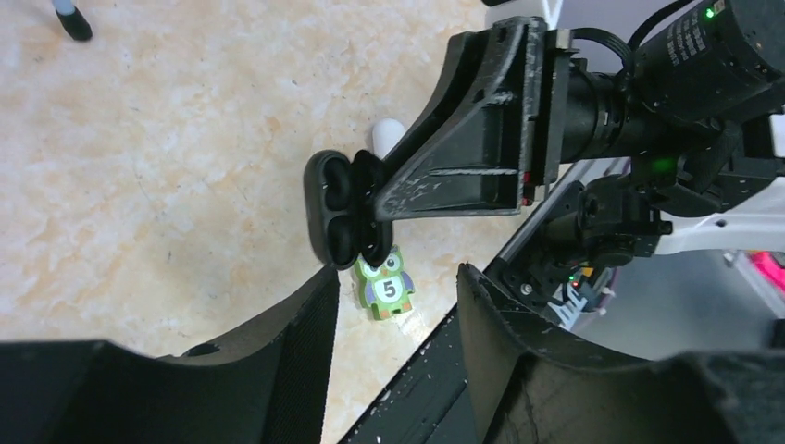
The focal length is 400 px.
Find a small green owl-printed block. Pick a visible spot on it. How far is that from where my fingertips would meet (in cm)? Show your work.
Where the fingertips would meet: at (399, 274), depth ~ 14.9 cm
Small green owl-printed block: at (385, 281), depth ~ 40.7 cm
Ahead = object depth - fingertip depth = 40.7 - 14.9 = 25.8 cm
Right of the fingertips ~ -1.4 cm
Down from the fingertips ~ 4.1 cm
Distance = sqrt(ahead**2 + right**2 + down**2) = sqrt(25.8**2 + (-1.4)**2 + 4.1**2) = 26.2 cm
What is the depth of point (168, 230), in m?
0.36
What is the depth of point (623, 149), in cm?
25.8
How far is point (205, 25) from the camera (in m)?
0.42
